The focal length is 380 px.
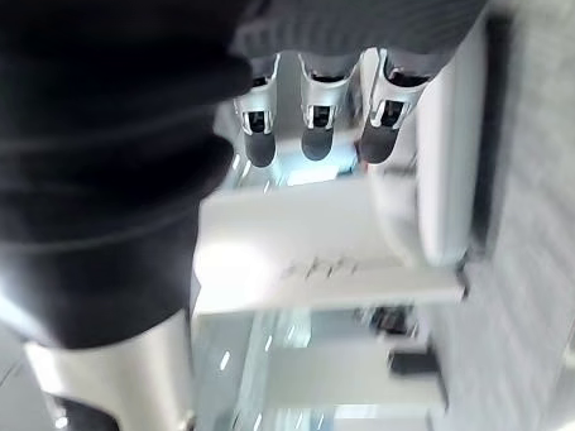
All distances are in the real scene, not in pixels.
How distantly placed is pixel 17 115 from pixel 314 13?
5.6cm

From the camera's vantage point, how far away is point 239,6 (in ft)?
0.211

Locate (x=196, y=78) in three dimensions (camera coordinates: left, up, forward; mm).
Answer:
(15, 22, 62)

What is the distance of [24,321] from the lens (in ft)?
0.228

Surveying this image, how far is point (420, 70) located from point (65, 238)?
0.099 meters

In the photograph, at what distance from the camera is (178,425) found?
90 mm

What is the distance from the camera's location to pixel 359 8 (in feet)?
0.257

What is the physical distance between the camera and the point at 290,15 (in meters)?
0.076

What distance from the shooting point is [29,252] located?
6.1 cm

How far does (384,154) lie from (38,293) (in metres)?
0.141

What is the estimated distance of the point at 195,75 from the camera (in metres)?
0.062

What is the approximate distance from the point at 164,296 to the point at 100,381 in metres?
0.024

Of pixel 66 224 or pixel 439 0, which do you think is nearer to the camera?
pixel 66 224

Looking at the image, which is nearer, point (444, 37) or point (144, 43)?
point (144, 43)

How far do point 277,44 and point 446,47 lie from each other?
4.0cm

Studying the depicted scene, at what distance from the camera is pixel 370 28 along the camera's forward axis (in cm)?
8.5

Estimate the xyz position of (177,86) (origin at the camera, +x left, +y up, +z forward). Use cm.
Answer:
(1.7, 2.0, 6.1)

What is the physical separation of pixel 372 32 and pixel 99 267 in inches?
2.88

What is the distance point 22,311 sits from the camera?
68 mm

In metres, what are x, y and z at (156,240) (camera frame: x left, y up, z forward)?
(0.025, -0.005, 0.071)
